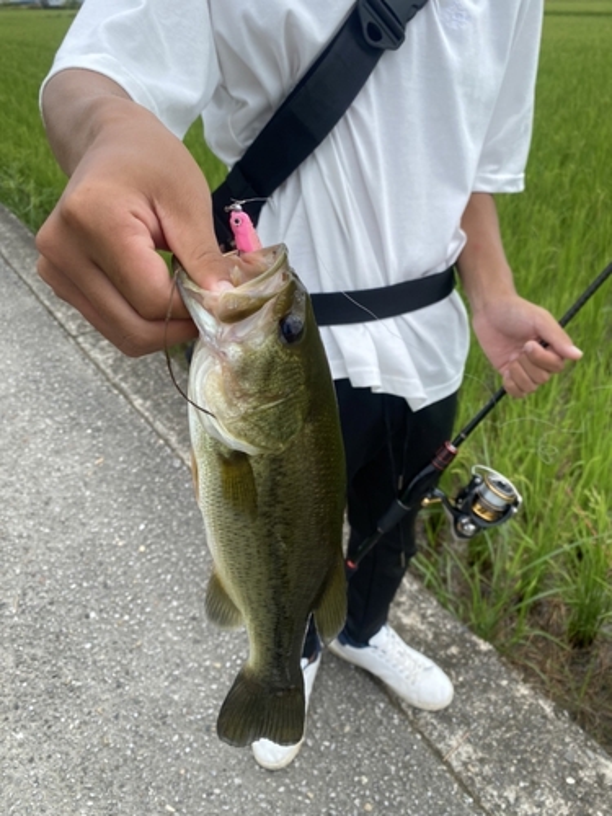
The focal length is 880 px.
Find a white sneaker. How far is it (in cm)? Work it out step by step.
Position in the image: (399, 669)
Endpoints: (340, 635), (451, 699)
Apparent size = √((451 − 340)² + (699 − 635)²) = 128 px
True size ≈ 21.8 cm
Distance from the camera = focal length × true size ÷ apparent size = 880 × 21.8 ÷ 128 = 149.9 cm
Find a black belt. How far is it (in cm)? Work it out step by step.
Position in the image: (381, 301)
Endpoints: (315, 314), (454, 284)
Apparent size = √((454 − 315)² + (314 − 284)²) = 142 px
True size ≈ 18.8 cm
Distance from the camera = focal length × true size ÷ apparent size = 880 × 18.8 ÷ 142 = 116.5 cm
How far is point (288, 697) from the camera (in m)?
1.144
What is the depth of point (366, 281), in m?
1.159
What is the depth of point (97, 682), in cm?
149.9
